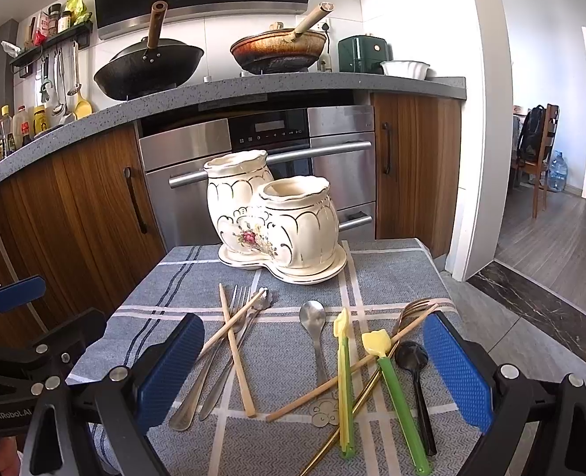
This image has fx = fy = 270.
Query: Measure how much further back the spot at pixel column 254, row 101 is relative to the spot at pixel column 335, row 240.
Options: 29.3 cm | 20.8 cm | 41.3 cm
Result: 29.3 cm
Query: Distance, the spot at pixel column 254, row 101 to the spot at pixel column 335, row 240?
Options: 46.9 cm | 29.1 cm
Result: 46.9 cm
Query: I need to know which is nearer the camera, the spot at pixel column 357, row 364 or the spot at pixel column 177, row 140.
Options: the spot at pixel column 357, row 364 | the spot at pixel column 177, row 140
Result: the spot at pixel column 357, row 364
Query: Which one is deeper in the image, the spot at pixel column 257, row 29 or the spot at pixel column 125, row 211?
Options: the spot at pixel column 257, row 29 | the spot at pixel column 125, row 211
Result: the spot at pixel column 257, row 29
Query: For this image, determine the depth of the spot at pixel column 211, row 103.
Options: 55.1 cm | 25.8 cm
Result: 55.1 cm
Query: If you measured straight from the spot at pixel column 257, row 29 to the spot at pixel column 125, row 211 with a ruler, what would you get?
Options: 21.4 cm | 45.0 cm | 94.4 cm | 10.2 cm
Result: 94.4 cm
